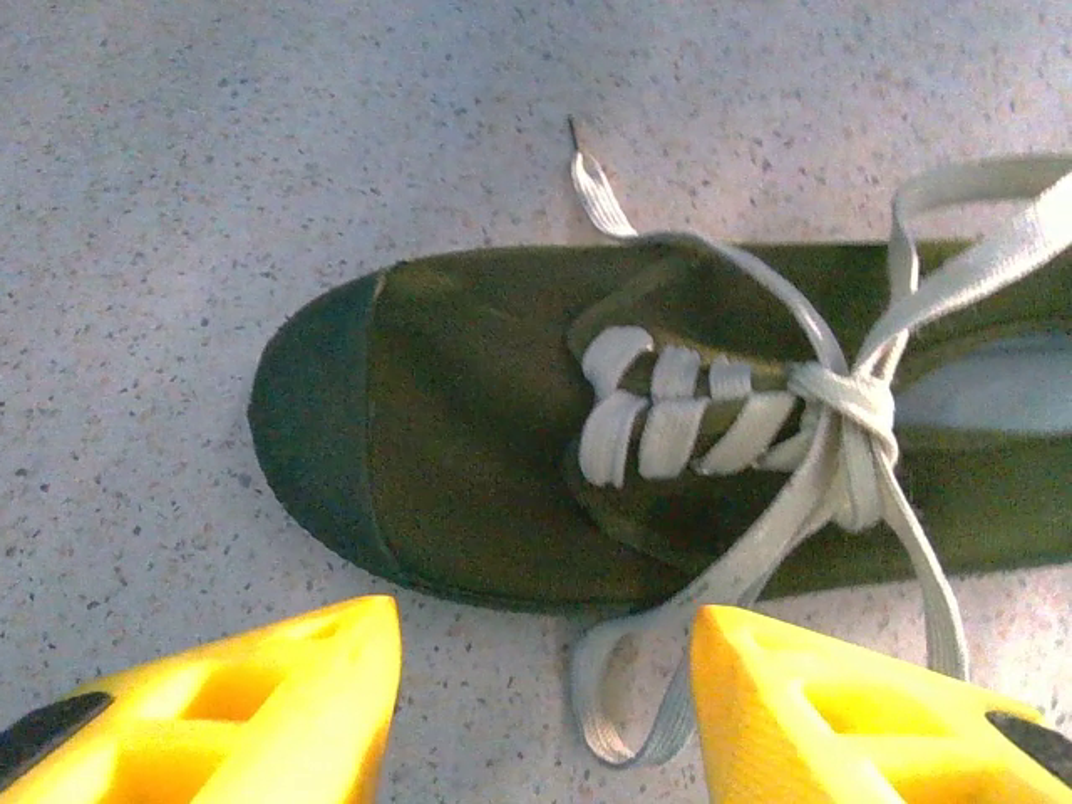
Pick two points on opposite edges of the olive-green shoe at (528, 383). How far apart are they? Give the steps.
Real size ≈ 17.1 cm
Endpoints: (255, 383), (917, 383)
Size in the image = 917 - 255 = 662 px
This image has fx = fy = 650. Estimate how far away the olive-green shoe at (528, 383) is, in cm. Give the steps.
Depth = focal length × real size / size in the image = 650 × 17.1 / 662 = 16.8 cm
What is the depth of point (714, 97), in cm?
23.2
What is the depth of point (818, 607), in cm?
17.6
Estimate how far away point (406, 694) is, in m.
0.183
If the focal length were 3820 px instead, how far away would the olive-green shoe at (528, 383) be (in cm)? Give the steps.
Depth = focal length × real size / size in the image = 3820 × 17.1 / 662 = 98.7 cm
